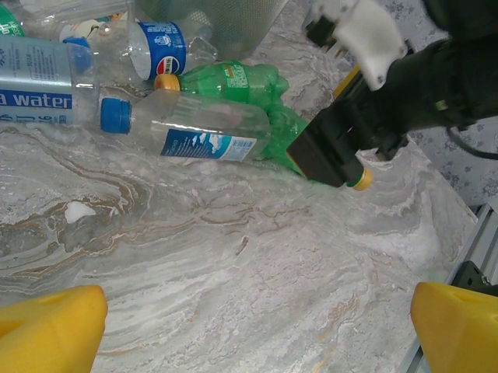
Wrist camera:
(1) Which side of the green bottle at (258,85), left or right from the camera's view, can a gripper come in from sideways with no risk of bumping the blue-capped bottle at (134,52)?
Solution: Right
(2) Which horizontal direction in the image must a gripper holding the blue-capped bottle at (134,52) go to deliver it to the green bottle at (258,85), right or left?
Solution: Right
